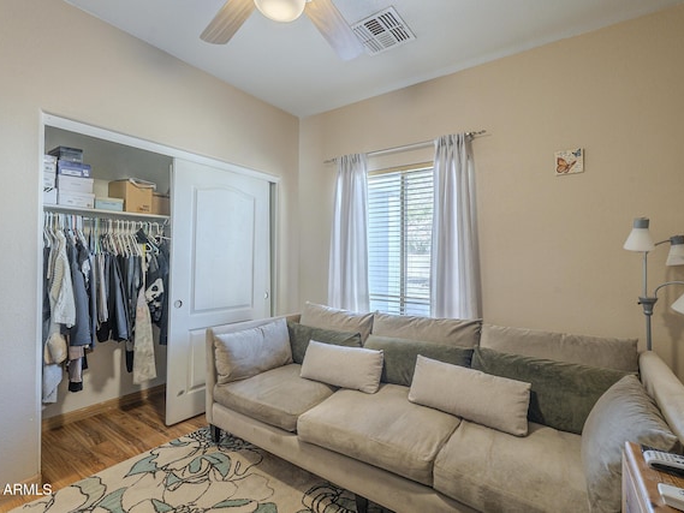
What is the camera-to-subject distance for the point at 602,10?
1.96m

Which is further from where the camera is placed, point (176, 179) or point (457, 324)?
point (176, 179)

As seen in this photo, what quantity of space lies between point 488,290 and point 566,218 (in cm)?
71

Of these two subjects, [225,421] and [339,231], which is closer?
[225,421]

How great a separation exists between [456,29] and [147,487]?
11.1 feet

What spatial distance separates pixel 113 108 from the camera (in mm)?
2240

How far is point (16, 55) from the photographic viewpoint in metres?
1.86

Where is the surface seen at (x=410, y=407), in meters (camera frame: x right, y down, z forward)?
(0.39, 0.85, 1.84)

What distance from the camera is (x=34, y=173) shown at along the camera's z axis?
6.31 ft

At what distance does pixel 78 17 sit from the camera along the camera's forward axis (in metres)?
2.08

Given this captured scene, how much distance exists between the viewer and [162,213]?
3141 mm

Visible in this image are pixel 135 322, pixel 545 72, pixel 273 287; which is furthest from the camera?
pixel 273 287

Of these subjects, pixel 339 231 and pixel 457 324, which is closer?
pixel 457 324

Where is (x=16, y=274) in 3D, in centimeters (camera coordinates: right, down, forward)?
(-180, 10, 187)

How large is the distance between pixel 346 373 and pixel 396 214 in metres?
1.48

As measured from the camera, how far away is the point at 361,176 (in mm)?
3084

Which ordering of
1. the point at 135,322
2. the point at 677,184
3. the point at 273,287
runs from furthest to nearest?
1. the point at 273,287
2. the point at 135,322
3. the point at 677,184

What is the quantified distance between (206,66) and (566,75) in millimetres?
2696

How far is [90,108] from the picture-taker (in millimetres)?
2136

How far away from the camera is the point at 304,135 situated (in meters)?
3.60

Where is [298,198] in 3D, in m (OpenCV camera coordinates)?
(-0.47, -0.63, 3.61)

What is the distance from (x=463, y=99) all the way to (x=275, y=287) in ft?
8.06

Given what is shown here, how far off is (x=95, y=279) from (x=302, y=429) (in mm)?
1954
